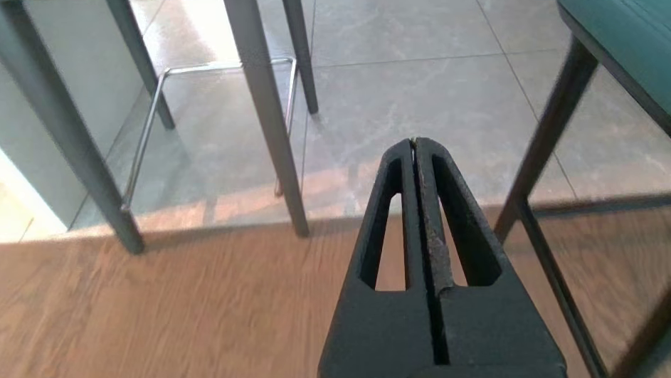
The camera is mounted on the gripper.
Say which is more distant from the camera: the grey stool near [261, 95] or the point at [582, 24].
the grey stool near [261, 95]

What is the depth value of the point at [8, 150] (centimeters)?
89.9cm

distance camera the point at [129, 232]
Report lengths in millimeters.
944mm

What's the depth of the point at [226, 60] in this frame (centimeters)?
148.3cm

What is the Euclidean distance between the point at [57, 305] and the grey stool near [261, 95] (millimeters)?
592mm

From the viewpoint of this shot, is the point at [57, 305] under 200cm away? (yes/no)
yes

